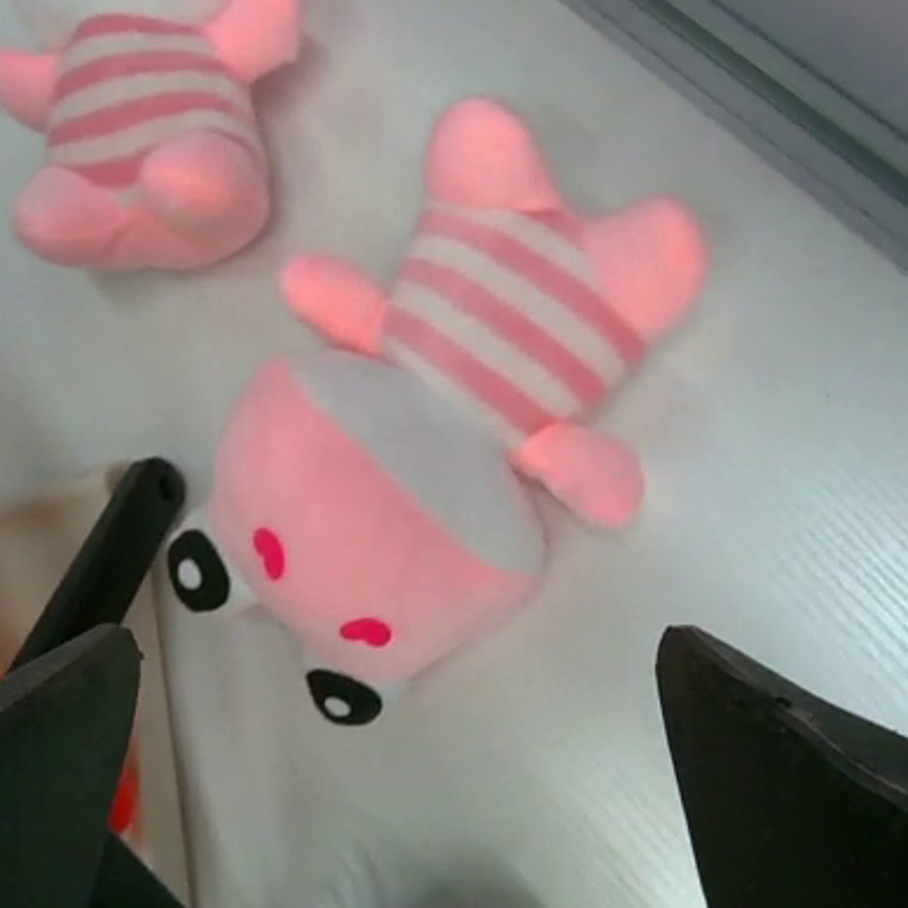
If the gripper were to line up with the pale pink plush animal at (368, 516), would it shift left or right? left
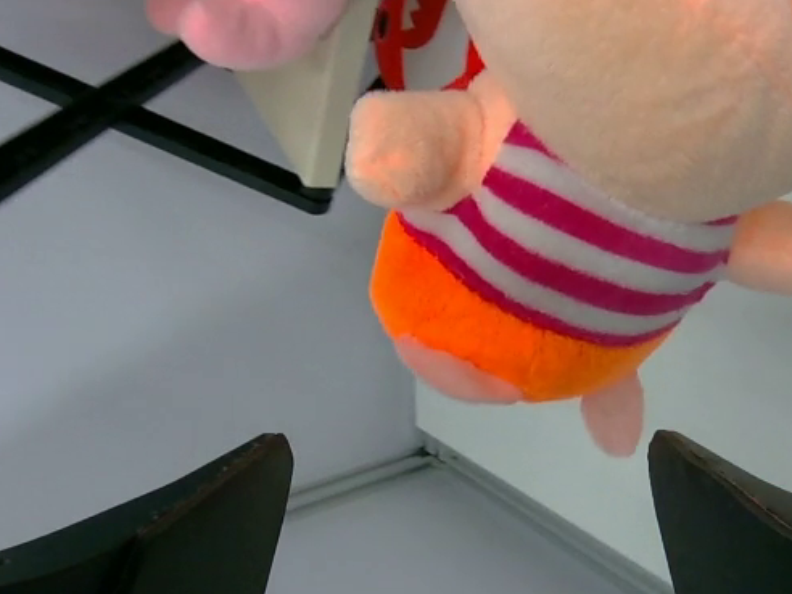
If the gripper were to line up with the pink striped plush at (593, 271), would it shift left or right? right
